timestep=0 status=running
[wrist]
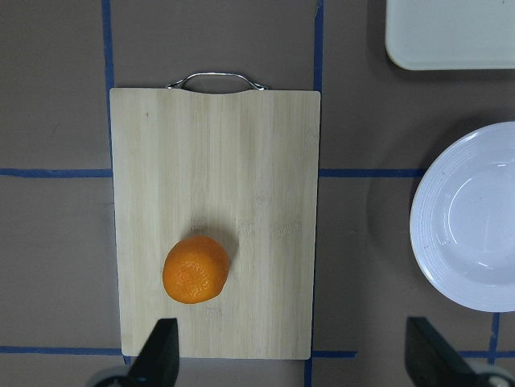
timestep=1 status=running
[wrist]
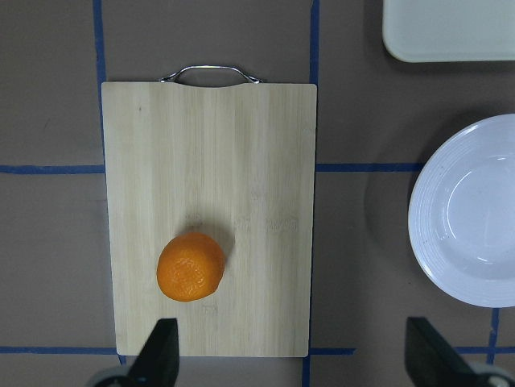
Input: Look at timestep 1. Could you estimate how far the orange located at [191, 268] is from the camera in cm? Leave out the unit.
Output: 38.3
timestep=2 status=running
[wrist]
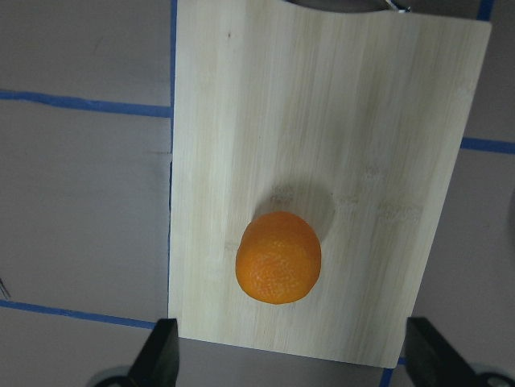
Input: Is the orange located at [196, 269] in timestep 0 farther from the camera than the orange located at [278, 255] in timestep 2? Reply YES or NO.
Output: YES
